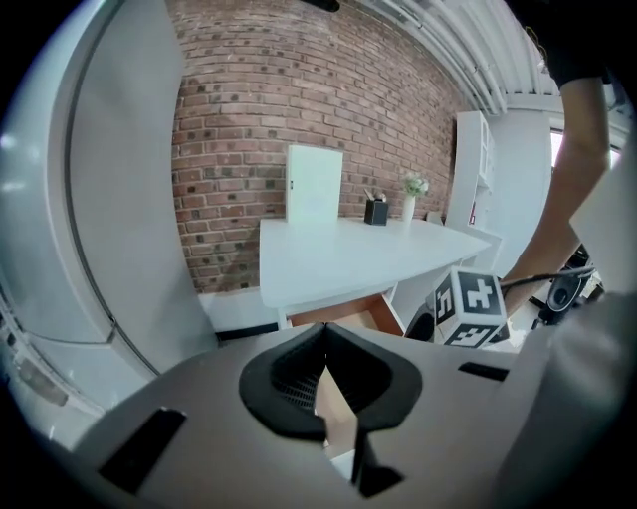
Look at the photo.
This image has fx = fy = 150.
### quick q: the surface at 426,261 farther from cam than the surface at 423,192?
nope

### quick q: the surface at 326,314 farther from cam than the surface at 450,197?
nope

### quick q: the surface at 387,125 farther from cam than the surface at 379,304?
yep

